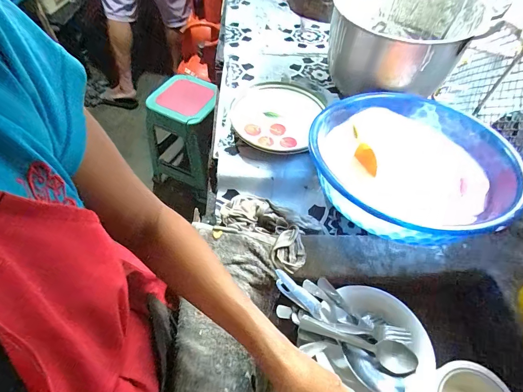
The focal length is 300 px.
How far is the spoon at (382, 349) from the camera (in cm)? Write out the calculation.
Edges: (302, 315), (415, 371)
Real span parallel to the image plane ≈ 17.9 cm
Apparent span = √((415 − 302)² + (371 − 315)²) = 126 px
Depth = focal length × real span / apparent span = 300 × 17.9 / 126 = 42.6 cm
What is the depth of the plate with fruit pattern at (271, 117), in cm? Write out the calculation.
Edges: (230, 108), (325, 108)
Real span parallel to the image plane ≈ 21.1 cm
Apparent span = 325 − 230 = 95 px
Depth = focal length × real span / apparent span = 300 × 21.1 / 95 = 66.6 cm
